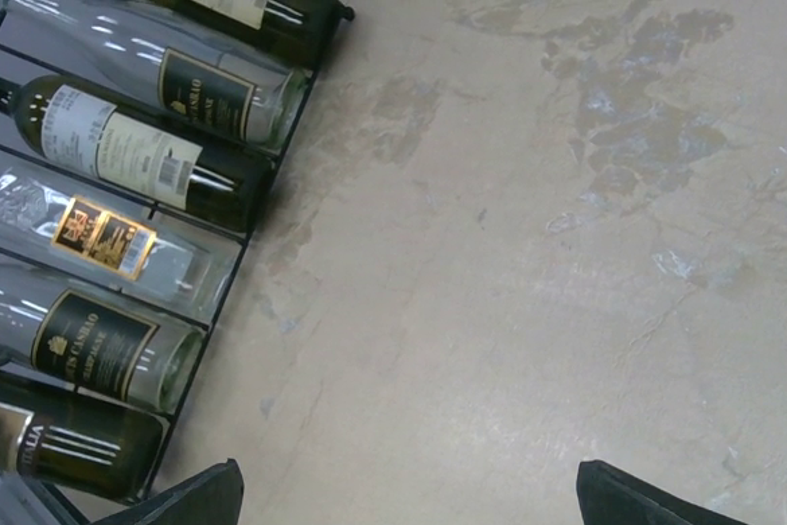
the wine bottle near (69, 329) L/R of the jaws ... Left.
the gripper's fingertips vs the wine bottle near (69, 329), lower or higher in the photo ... Lower.
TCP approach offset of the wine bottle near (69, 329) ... 26.6 cm.
